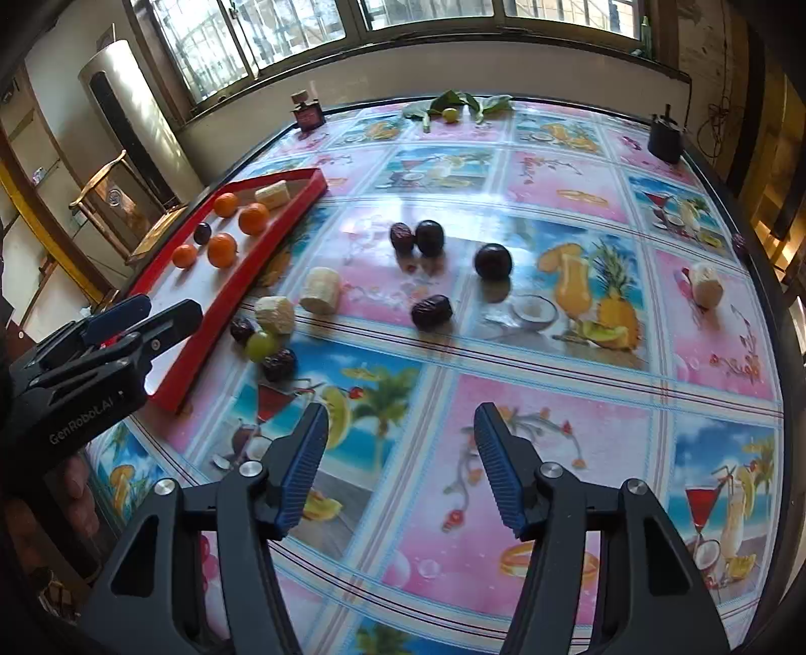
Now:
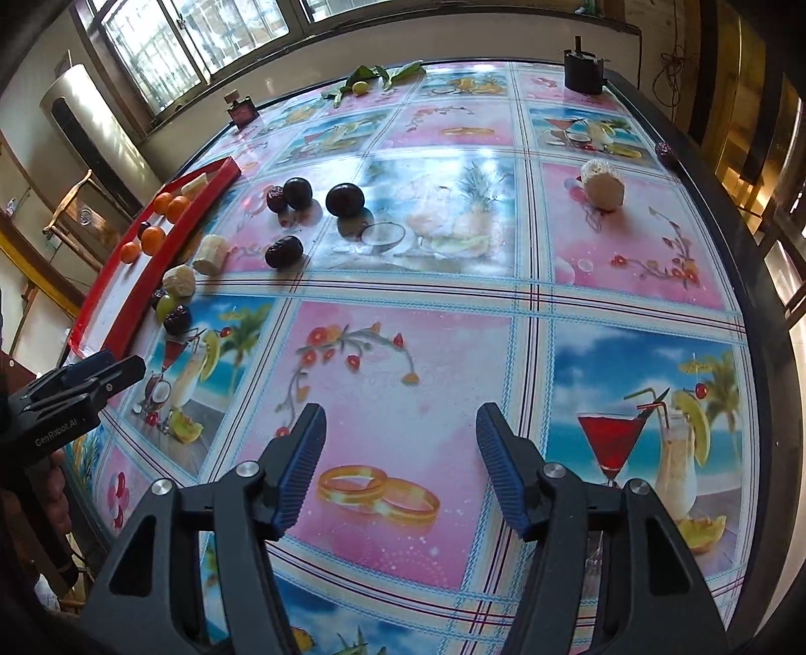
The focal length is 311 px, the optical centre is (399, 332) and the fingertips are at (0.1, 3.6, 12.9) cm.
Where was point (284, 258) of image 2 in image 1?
[434, 319]
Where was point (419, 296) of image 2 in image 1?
[580, 384]
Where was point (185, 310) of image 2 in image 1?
[291, 355]
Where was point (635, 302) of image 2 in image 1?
[723, 397]
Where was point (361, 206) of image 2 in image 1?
[509, 271]
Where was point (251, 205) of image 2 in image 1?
[357, 235]
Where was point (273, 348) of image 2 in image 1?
[431, 423]
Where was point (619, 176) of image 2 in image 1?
[721, 282]
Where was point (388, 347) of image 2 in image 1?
[558, 434]
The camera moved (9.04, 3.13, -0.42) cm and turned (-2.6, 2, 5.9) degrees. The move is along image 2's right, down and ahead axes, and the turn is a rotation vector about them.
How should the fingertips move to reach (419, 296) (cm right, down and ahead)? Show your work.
In image 1: (580, 384)
Lens distortion: too large to triangulate
Depth ≈ 16.4 cm
Right of the camera = (x - centre x) × depth / focal length = (419 - 399) × 16.4 / 311 = 1.1 cm
Down from the camera = (y - centre y) × depth / focal length = (296 - 332) × 16.4 / 311 = -1.9 cm
Offset = (right, down, depth) - fingertips = (1.1, -1.9, 16.4) - (0.1, 3.6, 12.9) = (1.0, -5.5, 3.5) cm
Would the fingertips close on that exact spot? no
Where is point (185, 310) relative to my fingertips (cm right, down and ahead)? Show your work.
In image 1: (291, 355)
Lens distortion: too large to triangulate
Depth ≈ 20.0 cm
Right of the camera ≈ -16.7 cm
Down from the camera ≈ -1.7 cm
Offset = (right, down, depth) - fingertips = (-16.7, -1.7, 20.0) - (0.1, 3.6, 12.9) = (-16.8, -5.3, 7.1) cm
Would the fingertips close on that exact spot? no
